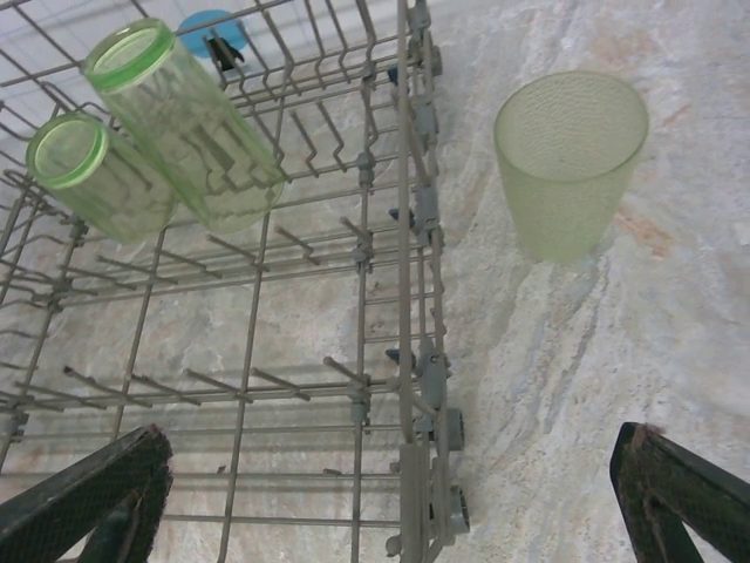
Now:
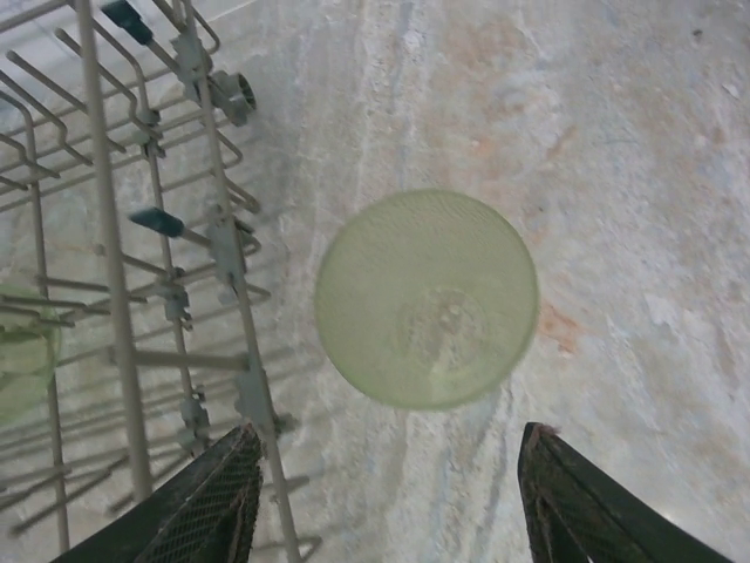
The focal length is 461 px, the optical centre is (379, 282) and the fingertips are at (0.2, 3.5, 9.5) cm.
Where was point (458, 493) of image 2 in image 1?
[552, 344]
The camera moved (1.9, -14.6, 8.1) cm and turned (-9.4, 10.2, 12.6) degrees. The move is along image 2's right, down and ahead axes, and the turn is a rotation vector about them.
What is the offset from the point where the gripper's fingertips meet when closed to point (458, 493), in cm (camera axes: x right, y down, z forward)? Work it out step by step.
Match in image 1: (552, 344)
Lens distortion: small
Corrected for the turn = (552, 344) rotated by (9.4, -10.2, -12.6) degrees = (464, 239)
Parallax in y = 239 - 493 = -254 px
Pixels from centre = 239 - 282 = -43 px
Depth = (focal length * move down - pixels from centre * move ahead) / parallax = (461 * (-14.6) - (-43) * 8.1) / (-254) = (-6730.6 - (-348.3)) / (-254) = -6382.3 / (-254) = 25.1 cm
Right of the camera = (x - centre x) * depth / focal length = (458 - 379) * 25.1 / 461 = 4.3 cm
Down from the camera = (y - centre y) * depth / focal length = (493 - 282) * 25.1 / 461 = 11.5 cm
From the fingertips = (right, down, depth) - fingertips = (4.3, 11.5, 25.1) - (0.2, 3.5, 9.5) = (4.1, 8.0, 15.6) cm
Between the fingers? no
